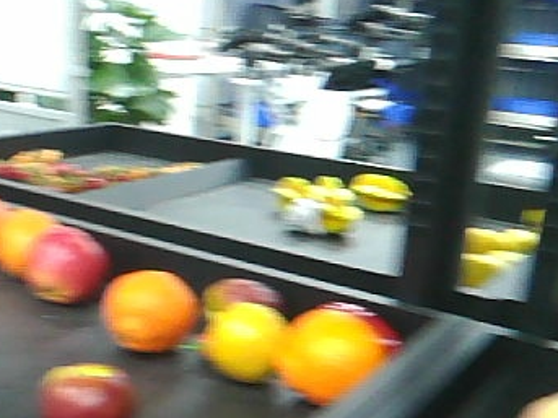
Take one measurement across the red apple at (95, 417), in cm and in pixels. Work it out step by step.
Real size ≈ 6.9 cm
Edge pixels: (41, 417), (130, 417)
Apparent size = 130 - 41 = 89 px
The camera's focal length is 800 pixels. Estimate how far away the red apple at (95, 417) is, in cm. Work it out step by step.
Depth = focal length · real size / apparent size = 800 · 6.9 / 89 = 62.0 cm
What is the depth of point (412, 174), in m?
0.866
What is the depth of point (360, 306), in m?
0.904
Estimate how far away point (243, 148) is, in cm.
187.8
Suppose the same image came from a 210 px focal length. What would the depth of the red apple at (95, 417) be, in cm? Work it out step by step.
Depth = focal length · real size / apparent size = 210 · 6.9 / 89 = 16.3 cm
